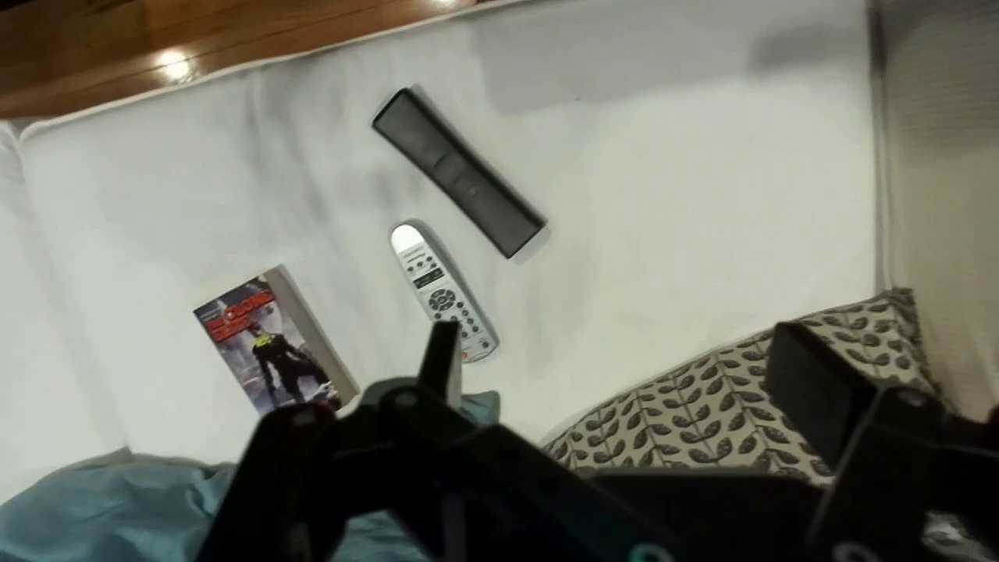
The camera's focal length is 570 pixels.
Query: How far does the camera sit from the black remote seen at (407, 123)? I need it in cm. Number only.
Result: 55.8
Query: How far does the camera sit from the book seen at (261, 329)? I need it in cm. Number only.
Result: 62.9
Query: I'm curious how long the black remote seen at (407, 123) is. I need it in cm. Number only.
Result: 19.1
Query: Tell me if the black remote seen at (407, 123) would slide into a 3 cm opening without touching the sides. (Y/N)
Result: N.
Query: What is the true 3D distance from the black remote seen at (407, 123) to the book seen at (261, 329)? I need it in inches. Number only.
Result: 10.9
